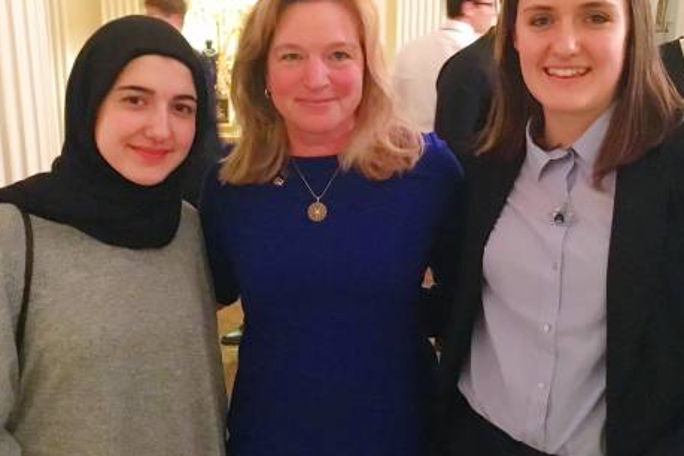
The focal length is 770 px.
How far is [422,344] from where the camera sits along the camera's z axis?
1.60m

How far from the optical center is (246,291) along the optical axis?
1.57 m

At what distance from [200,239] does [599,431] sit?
81cm

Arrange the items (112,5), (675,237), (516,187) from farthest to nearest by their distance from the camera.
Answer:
(112,5) > (516,187) > (675,237)

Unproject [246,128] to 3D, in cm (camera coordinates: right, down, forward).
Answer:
(-21, -22, 169)

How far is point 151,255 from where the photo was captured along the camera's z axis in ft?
4.47

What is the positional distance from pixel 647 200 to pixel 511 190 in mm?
262

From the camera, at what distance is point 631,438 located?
1.20m

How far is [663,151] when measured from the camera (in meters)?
1.17

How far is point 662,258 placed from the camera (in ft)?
3.77

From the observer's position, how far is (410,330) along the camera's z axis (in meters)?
1.56

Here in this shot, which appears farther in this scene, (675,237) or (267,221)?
(267,221)

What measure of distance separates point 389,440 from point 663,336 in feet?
1.99

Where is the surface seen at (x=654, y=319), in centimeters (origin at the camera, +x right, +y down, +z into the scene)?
(48, 14, 116)

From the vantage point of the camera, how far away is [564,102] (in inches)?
47.4

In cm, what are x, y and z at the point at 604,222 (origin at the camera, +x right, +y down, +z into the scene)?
(42, -1, 120)

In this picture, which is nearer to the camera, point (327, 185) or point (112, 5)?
point (327, 185)

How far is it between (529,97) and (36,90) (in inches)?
60.2

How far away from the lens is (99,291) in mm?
1273

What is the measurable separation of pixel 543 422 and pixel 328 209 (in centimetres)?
58

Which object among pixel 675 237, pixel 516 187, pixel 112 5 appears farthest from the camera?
pixel 112 5

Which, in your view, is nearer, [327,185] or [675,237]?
[675,237]

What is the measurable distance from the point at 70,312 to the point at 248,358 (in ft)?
1.42
